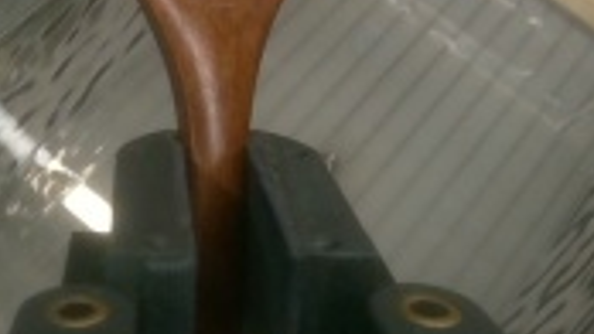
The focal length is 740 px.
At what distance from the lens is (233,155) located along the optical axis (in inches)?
3.63

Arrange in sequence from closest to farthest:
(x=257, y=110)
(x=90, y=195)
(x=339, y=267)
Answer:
(x=339, y=267) < (x=90, y=195) < (x=257, y=110)

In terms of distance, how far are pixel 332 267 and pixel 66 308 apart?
26 mm

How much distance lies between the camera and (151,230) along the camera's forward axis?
77 millimetres

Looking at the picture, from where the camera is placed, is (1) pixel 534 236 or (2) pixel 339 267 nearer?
(2) pixel 339 267

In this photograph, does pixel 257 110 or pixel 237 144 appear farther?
pixel 257 110

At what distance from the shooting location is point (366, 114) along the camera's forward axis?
0.900 ft

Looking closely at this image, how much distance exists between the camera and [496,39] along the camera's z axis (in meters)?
0.30

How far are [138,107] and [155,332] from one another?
18.8 cm

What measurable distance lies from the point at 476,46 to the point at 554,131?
42mm

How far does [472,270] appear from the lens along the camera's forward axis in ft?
0.87

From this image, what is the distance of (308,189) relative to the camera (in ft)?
0.29

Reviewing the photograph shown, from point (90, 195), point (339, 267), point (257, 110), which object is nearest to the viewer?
point (339, 267)

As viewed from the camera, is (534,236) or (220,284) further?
(534,236)

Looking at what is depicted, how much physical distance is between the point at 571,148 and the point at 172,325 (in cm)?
24.6

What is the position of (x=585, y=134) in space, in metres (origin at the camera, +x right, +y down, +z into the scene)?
(0.102, -0.012, 0.296)

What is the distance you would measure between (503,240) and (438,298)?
8.06 inches

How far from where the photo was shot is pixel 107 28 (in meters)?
0.26

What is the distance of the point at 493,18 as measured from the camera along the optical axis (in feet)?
1.00

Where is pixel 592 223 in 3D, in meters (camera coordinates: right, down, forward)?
(0.097, 0.019, 0.278)

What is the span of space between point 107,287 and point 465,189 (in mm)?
216

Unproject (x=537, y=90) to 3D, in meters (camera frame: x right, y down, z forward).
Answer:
(0.087, -0.029, 0.297)

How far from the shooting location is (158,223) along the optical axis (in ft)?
0.26
